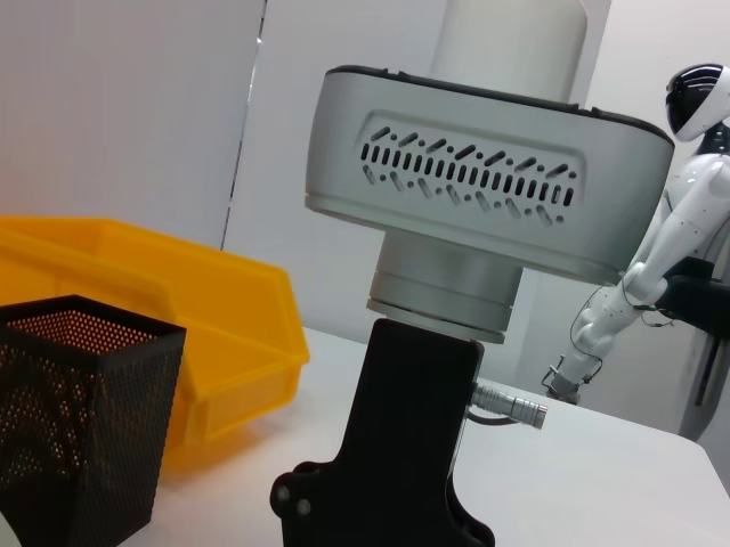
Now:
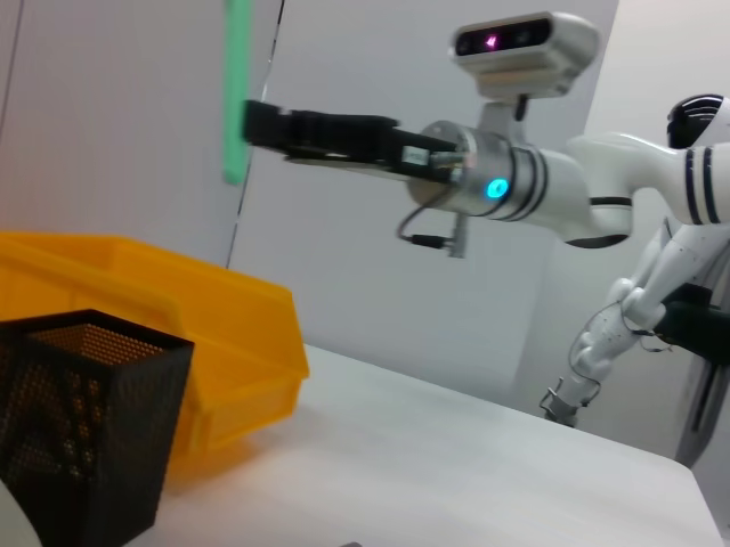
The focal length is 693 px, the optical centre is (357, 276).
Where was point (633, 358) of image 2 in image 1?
[635, 333]
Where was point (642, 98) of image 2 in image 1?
[640, 70]
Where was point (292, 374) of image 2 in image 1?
[291, 359]
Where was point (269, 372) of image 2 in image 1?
[267, 357]
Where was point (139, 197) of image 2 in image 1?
[127, 179]
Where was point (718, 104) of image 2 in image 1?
[717, 73]
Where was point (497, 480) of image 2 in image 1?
[506, 462]
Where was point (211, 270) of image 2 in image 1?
[204, 253]
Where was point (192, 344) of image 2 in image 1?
[184, 330]
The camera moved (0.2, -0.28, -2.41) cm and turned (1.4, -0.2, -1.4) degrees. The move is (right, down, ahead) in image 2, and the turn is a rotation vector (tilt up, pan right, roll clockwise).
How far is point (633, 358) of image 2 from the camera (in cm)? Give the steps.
Match in image 1: (635, 333)
Lens distortion: small
With the camera's turn undone = (635, 333) rotated by (-1.4, 0.2, 1.4) degrees = (637, 357)
Shift in x = 637 - 633 = 4 px, too small to triangulate
Estimated depth: about 243.9 cm
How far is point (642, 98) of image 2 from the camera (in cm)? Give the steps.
Match in image 1: (640, 70)
Lens distortion: small
With the camera's turn undone = (640, 70) rotated by (-1.4, 0.2, 1.4) degrees = (646, 95)
Shift in x = 646 - 642 = 4 px, too small to triangulate
Estimated depth: about 237.2 cm
